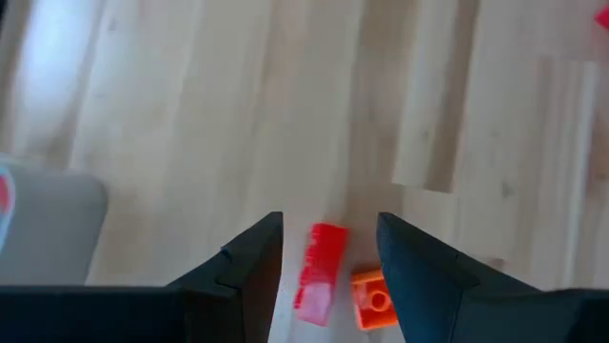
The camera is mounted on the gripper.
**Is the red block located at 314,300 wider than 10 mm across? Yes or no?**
Yes.

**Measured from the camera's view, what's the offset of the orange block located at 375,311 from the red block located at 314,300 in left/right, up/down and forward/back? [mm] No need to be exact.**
right: 42, then down: 7, then back: 1

